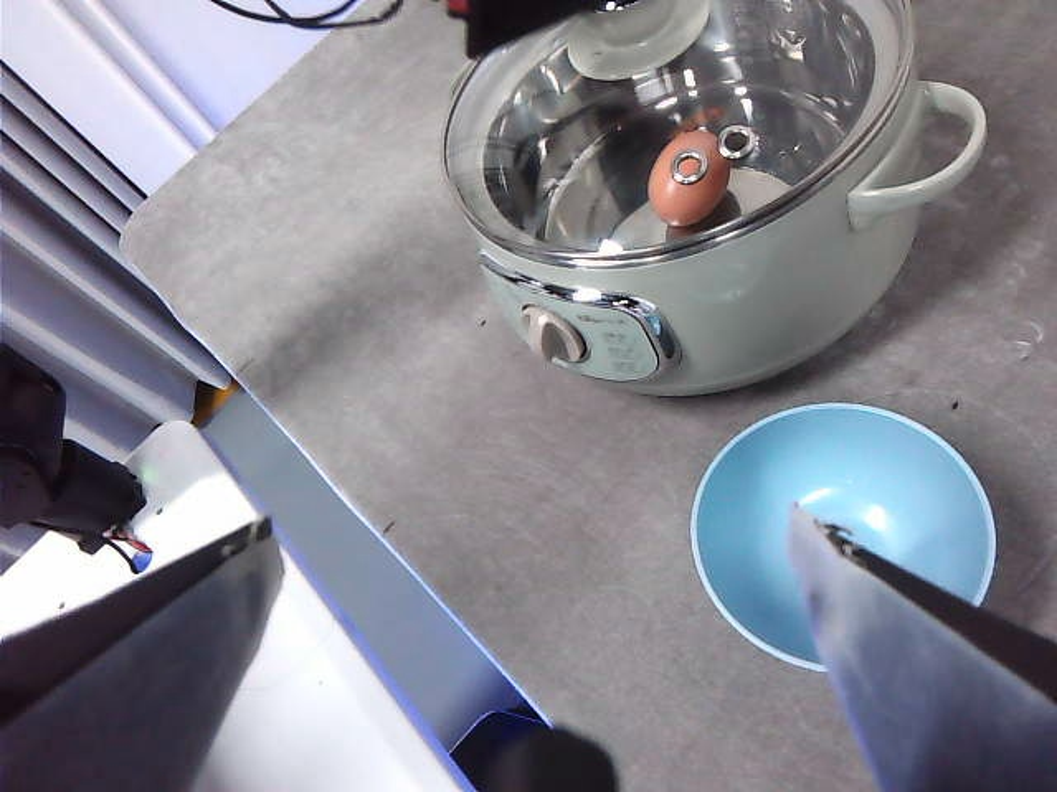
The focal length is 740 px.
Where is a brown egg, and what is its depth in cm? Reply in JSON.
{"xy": [691, 172], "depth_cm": 40.3}
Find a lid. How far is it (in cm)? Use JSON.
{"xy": [564, 122], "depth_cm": 46.6}
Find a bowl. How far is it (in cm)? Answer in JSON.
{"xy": [876, 474], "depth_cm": 35.4}
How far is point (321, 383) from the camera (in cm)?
55.8
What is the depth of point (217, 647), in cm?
10.7
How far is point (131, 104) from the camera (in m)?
1.240
